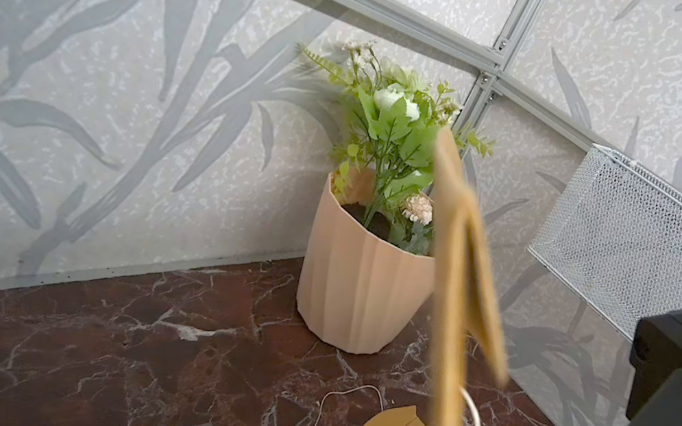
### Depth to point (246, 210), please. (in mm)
Roughly 720 millimeters

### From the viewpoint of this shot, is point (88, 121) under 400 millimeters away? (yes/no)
No

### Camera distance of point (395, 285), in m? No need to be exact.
Roughly 0.56 meters

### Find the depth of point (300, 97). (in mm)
Roughly 663 millimeters

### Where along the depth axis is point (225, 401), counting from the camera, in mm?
Roughly 521 millimeters

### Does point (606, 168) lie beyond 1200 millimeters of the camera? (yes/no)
No

